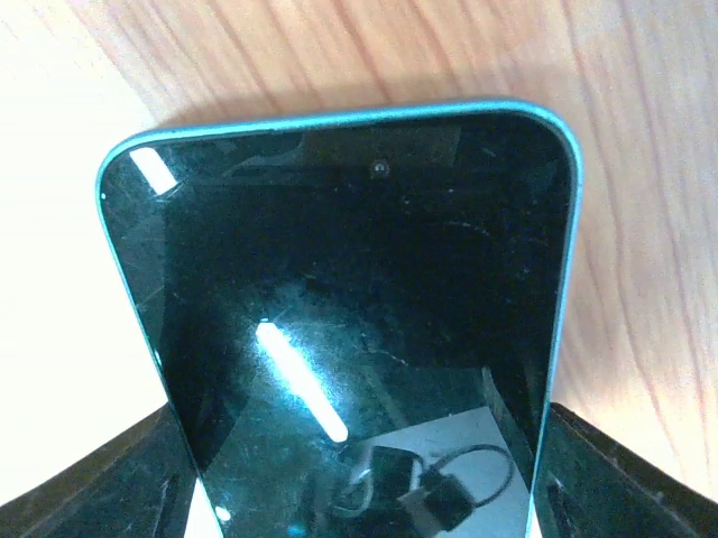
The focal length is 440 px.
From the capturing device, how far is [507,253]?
6.4 centimetres

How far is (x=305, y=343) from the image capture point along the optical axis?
0.071 m

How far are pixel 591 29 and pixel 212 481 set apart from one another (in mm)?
103

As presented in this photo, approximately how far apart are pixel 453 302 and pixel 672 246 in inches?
1.96

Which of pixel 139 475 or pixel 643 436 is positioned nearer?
pixel 139 475

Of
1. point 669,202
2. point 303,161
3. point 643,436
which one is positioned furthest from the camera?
point 643,436

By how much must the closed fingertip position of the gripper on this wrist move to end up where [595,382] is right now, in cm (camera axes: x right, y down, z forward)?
(5.3, -0.9, 0.4)

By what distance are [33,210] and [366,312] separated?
0.201 feet

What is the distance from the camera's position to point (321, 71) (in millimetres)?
68

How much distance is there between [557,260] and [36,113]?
8.4cm

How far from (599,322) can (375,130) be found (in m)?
0.066

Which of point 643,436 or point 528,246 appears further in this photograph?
point 643,436

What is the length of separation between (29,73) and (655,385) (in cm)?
13.6

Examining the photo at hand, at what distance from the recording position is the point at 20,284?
0.083 meters

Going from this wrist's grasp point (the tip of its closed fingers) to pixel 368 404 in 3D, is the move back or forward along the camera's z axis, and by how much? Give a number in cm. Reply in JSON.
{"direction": "back", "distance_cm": 1.9}

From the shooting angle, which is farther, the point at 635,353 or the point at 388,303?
the point at 635,353

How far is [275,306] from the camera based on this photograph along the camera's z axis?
0.224 ft

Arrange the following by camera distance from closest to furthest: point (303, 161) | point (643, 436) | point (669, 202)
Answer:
point (303, 161) → point (669, 202) → point (643, 436)

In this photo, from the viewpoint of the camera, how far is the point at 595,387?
0.100 meters

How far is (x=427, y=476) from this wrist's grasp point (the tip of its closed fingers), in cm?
1.8

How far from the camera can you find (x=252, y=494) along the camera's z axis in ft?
0.284

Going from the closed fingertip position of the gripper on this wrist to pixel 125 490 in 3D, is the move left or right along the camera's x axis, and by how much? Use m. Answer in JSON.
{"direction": "left", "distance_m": 0.032}

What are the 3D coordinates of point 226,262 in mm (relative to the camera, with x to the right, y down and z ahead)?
(-19, -1, 65)

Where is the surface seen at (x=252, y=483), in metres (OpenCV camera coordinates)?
(-0.020, 0.042, 0.085)

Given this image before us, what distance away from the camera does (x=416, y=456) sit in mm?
81

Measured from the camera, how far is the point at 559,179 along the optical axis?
6.0 cm

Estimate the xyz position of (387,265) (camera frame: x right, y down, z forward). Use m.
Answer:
(0.005, -0.001, 0.065)
